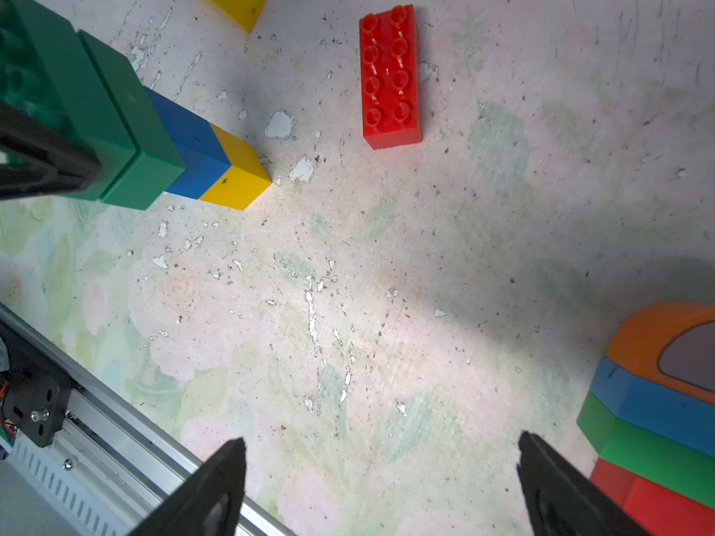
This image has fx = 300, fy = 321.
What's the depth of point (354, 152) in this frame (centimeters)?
~19.9 cm
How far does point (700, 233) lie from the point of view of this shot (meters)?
~0.138 m
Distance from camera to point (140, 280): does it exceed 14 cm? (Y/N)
Y
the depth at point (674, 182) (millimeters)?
~142 mm
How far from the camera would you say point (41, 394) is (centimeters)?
~29.3 cm
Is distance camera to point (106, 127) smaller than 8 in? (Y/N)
Y
